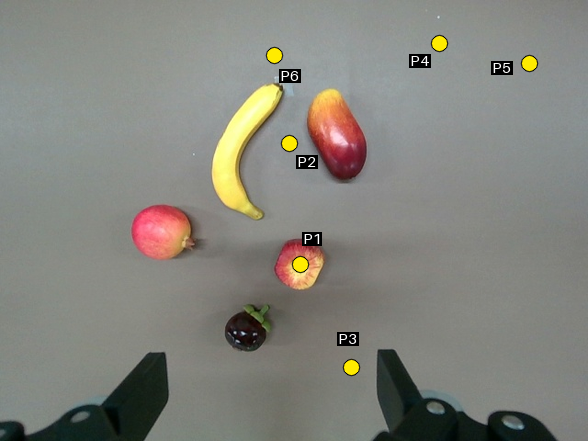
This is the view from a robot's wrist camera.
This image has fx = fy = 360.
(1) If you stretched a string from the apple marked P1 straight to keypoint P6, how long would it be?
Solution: Around 29.0 cm
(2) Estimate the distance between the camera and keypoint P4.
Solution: Around 48.1 cm
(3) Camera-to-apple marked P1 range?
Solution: Around 48.4 cm
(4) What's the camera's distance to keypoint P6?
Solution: Around 49.1 cm
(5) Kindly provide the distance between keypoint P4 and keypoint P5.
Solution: Around 12.7 cm
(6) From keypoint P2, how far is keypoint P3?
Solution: Around 36.5 cm
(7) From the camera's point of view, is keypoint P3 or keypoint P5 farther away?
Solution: Keypoint P3
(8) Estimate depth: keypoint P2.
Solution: Around 51.2 cm
